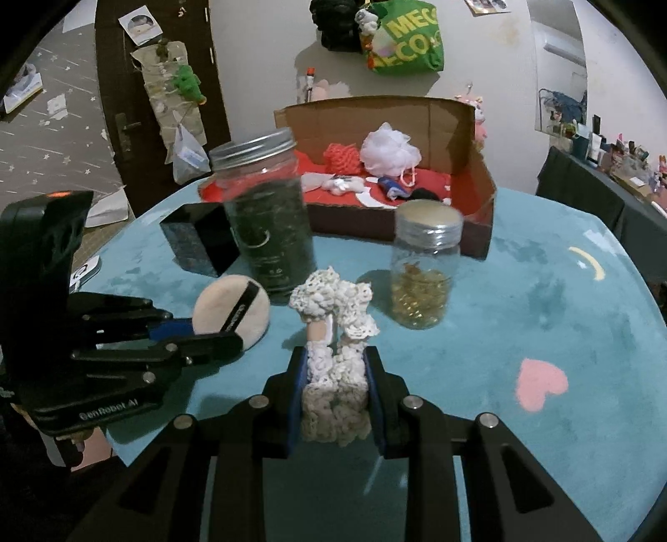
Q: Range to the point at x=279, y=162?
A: The camera is 0.138 m from the point at x=279, y=162.
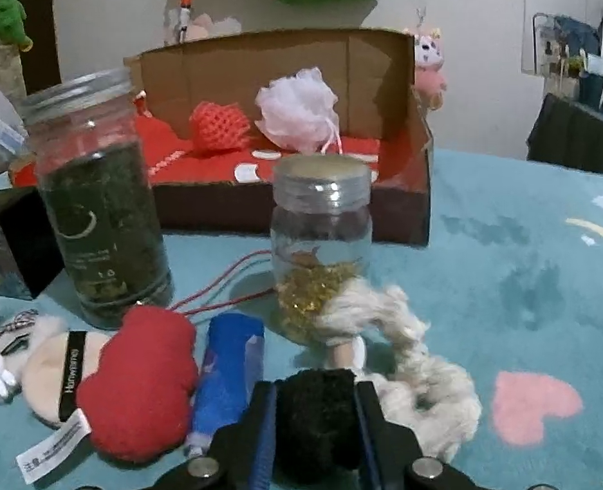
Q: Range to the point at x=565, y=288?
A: The camera is 0.205 m from the point at x=565, y=288.
